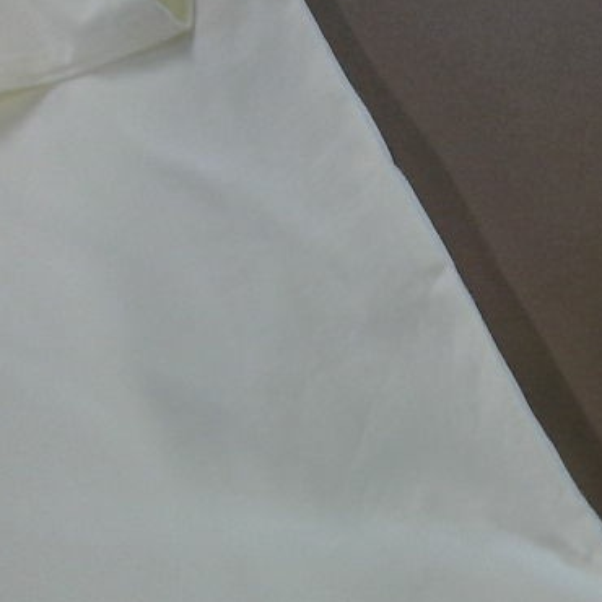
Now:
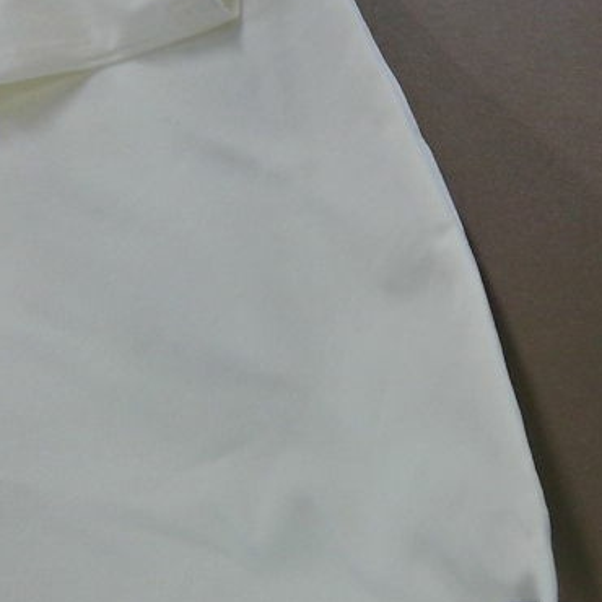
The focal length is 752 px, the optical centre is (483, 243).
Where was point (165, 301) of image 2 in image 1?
[111, 329]
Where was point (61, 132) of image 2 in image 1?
[16, 151]
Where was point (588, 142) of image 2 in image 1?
[547, 161]
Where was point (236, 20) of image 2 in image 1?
[188, 32]
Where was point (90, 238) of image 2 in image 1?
[41, 261]
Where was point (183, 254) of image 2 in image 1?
[130, 279]
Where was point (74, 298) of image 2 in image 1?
[23, 324]
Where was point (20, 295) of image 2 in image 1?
out of view
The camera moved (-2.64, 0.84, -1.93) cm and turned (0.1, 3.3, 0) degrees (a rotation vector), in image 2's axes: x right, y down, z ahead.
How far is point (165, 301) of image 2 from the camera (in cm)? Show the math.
In image 1: (111, 329)
Lens distortion: small
With the camera's turn undone = (111, 329) rotated by (-0.1, -3.3, 0) degrees = (55, 333)
Disparity in x = 55 - 165 = -110 px
Pixels from centre = 55 - 483 = -428 px
Depth = (focal length * move right - pixels from centre * move ahead) / disparity = (752 * (-2.64) - (-428) * (-1.93)) / (-110) = (-1985.28 - 826.04) / (-110) = -2811.32 / (-110) = 25.6 cm
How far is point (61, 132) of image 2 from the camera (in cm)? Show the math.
In image 1: (16, 151)
Lens distortion: small
With the camera's turn undone = (16, 151) rotated by (-0.1, -3.3, 0) degrees = (-46, 149)
Disparity in x = -46 - 61 = -107 px
Pixels from centre = -46 - 483 = -529 px
Depth = (focal length * move right - pixels from centre * move ahead) / disparity = (752 * (-2.64) - (-529) * (-1.93)) / (-107) = (-1985.28 - 1020.97) / (-107) = -3006.25 / (-107) = 28.1 cm
